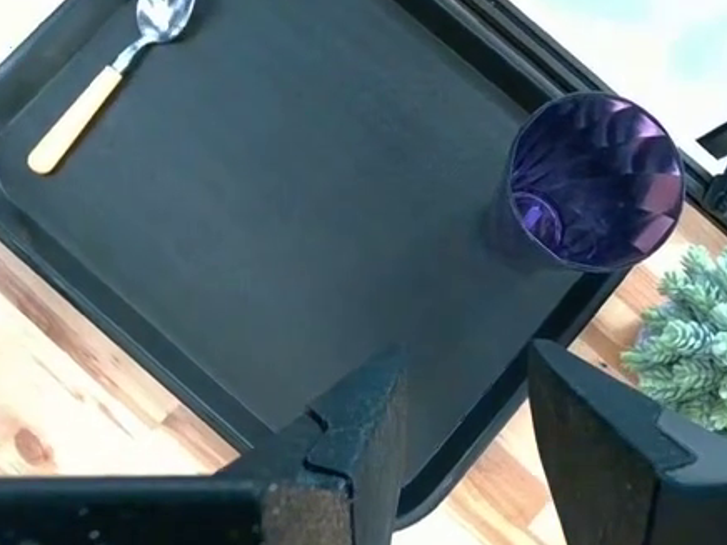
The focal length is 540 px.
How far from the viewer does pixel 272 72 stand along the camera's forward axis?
0.438 m

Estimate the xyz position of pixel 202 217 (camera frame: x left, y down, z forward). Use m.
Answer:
(0.122, -0.042, 0.431)

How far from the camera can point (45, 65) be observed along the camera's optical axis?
1.449ft

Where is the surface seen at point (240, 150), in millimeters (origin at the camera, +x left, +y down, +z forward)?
(94, -95, 434)

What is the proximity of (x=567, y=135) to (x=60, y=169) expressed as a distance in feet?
1.235

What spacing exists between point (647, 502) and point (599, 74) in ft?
1.393

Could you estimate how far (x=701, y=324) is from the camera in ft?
0.991

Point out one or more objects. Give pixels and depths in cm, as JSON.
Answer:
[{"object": "purple cup", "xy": [596, 179], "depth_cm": 32.3}]

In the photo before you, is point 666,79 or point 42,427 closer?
point 42,427

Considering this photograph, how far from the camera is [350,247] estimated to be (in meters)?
0.422

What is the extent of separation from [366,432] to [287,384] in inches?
14.17

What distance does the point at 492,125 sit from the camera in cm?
42.3

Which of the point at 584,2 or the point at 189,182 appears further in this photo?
the point at 584,2

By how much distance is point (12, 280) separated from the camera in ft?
1.443

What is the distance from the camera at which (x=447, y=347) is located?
41.1cm

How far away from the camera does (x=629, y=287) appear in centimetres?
40.6

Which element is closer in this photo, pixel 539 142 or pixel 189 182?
pixel 539 142

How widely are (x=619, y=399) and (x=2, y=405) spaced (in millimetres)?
476
